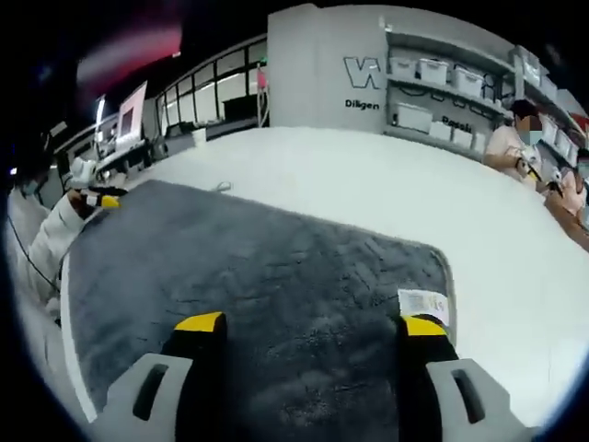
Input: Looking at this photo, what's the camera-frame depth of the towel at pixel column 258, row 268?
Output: Maybe 17.1 cm.
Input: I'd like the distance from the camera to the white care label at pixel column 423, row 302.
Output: Somewhere near 13.0 cm.
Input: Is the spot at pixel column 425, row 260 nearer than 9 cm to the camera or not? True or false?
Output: False
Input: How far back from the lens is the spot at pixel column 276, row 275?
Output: The depth is 16.4 cm.
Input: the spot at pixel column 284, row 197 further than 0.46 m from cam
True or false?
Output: False
